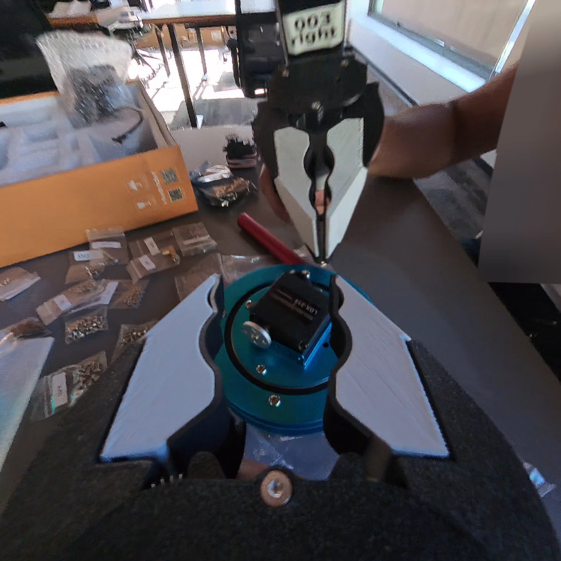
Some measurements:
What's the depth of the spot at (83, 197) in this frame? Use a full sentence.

The spot at (83, 197) is at a depth of 13.1 in.

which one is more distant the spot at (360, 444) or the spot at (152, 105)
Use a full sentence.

Given the spot at (360, 444) and the spot at (152, 105), the farther one from the lens is the spot at (152, 105).

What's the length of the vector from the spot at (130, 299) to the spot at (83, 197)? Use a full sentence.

The distance of the spot at (130, 299) from the spot at (83, 197) is about 5.3 in.

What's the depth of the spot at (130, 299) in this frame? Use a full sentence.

In camera coordinates, the spot at (130, 299) has a depth of 11.9 in.

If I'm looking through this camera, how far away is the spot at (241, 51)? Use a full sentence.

The spot at (241, 51) appears at a camera distance of 74.0 in.

